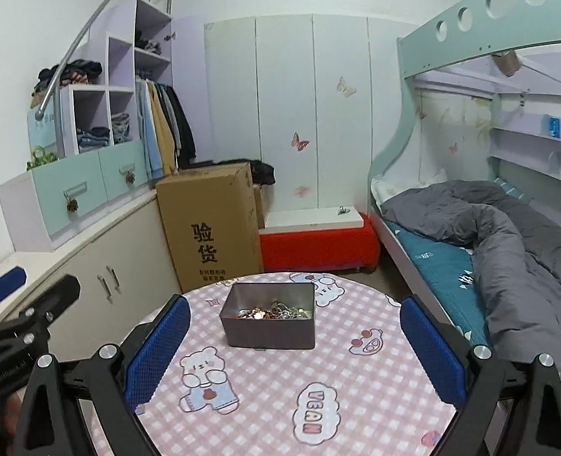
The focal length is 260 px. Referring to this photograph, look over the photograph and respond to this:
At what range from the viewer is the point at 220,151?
70.82 inches

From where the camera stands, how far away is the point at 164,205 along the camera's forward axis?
1220mm

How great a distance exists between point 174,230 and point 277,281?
887mm

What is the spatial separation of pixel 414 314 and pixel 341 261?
164.4 centimetres

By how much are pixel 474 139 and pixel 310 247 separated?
159.8 cm

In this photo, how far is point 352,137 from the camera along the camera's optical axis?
1.718m

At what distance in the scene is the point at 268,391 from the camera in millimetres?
315

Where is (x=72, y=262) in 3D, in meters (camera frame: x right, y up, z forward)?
(-0.687, -0.116, 0.663)

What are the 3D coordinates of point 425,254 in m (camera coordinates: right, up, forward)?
(0.680, -0.127, 1.103)

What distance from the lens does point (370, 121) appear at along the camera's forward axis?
166.1cm

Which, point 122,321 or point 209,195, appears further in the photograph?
point 209,195

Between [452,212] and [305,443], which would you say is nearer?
[305,443]

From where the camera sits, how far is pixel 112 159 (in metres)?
0.994

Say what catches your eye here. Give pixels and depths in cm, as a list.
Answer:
- jewelry (274,311): 46.7 cm

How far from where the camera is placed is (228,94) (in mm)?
1643

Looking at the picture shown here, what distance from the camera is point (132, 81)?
1.087 m

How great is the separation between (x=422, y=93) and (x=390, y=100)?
0.898 feet
